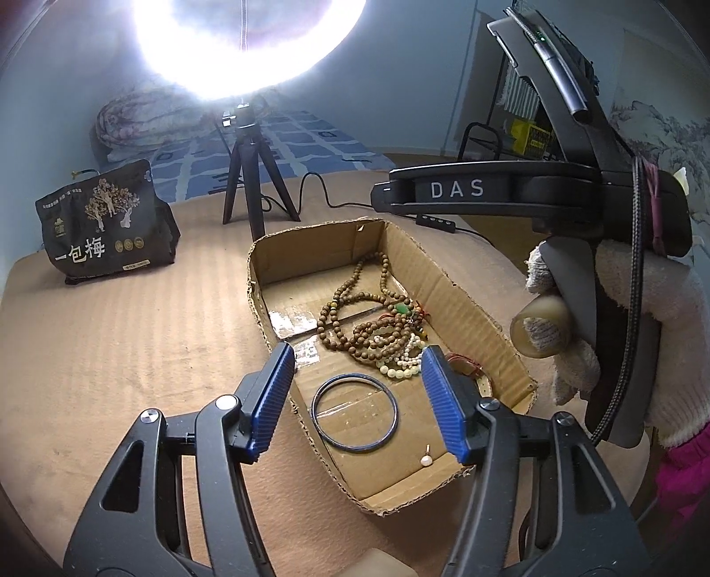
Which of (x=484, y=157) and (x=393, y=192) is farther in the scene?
(x=484, y=157)

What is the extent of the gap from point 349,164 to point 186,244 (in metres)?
0.463

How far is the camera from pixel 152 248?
28.7cm

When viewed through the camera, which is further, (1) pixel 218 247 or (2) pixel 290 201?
(2) pixel 290 201

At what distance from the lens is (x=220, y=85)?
219 millimetres

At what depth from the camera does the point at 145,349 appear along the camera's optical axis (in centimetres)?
21.8

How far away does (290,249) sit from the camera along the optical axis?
0.947ft

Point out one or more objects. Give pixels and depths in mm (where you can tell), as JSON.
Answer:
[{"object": "long brown bead necklace", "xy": [355, 329]}, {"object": "pale bead bracelet", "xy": [402, 366]}, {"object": "black snack bag", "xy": [102, 222]}, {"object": "open cardboard box", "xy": [457, 293], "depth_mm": 251}, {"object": "red-strap watch", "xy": [466, 369]}, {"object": "blue bangle", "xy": [353, 413]}]

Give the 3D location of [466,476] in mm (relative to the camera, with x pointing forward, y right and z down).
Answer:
(172, 93, 166)

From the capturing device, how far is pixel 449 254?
15.47 inches

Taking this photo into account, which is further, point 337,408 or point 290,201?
point 290,201

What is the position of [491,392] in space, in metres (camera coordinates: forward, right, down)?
(0.205, 0.119, 0.099)

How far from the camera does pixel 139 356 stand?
0.690 ft

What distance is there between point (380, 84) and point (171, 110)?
50.00 inches

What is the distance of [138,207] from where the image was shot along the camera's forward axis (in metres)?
0.254

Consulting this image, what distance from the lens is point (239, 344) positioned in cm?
24.6

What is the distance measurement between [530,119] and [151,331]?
7.859 ft

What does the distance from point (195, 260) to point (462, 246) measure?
401 millimetres
